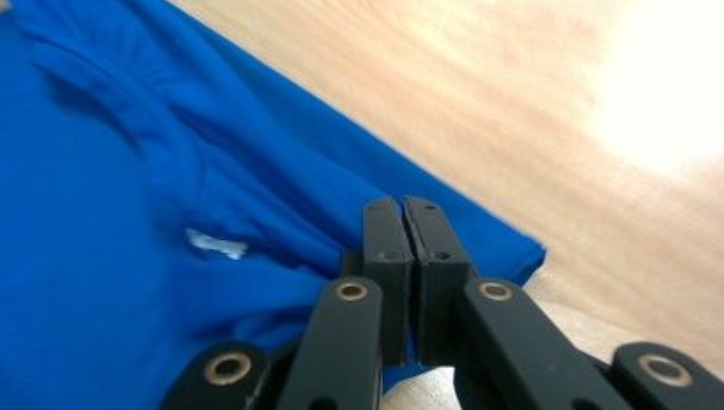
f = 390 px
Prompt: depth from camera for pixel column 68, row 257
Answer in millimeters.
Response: It's 163 millimeters away.

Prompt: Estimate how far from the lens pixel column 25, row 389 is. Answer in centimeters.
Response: Maybe 12.6 centimeters.

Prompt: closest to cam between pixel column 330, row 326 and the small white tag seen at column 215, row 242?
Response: That's pixel column 330, row 326.

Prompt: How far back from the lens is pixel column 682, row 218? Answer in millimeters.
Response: 154 millimeters from the camera.

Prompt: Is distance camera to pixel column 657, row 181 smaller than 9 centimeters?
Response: No.

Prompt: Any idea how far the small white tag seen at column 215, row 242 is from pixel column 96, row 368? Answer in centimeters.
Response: roughly 5.8 centimeters

